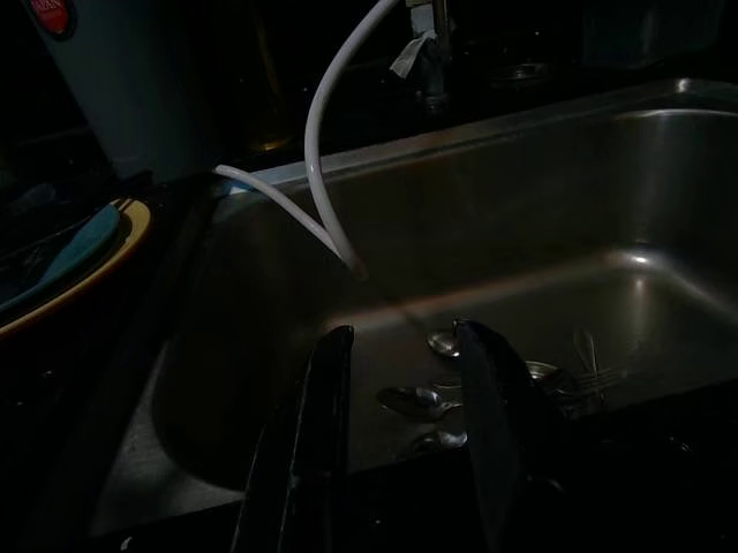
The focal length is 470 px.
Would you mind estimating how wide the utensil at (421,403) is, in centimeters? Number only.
3.2

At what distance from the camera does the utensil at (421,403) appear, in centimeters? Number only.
46.4

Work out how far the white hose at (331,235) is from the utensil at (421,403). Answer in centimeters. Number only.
21.7

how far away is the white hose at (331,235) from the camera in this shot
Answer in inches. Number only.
13.4

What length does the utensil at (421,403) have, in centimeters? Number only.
7.0

